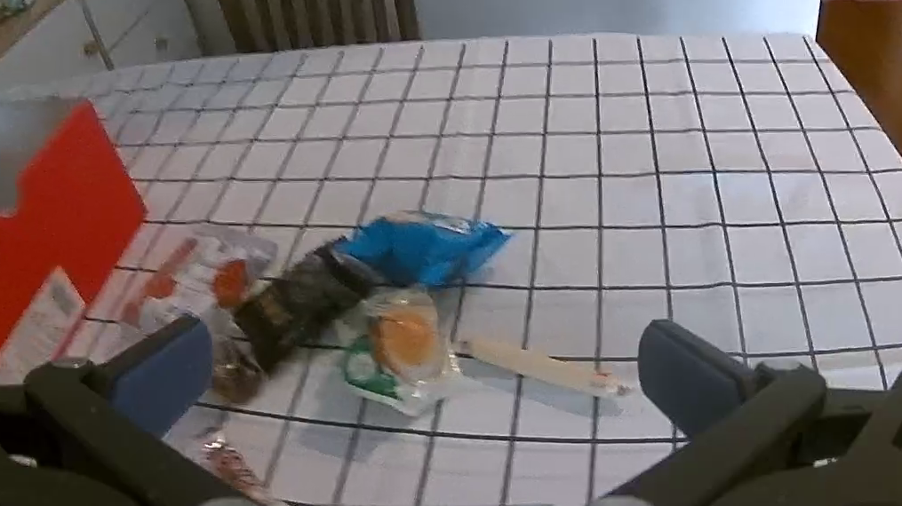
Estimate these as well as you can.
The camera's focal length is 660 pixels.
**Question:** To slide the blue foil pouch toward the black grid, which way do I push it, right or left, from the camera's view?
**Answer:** Right.

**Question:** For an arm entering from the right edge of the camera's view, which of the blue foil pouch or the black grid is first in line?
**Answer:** The black grid.

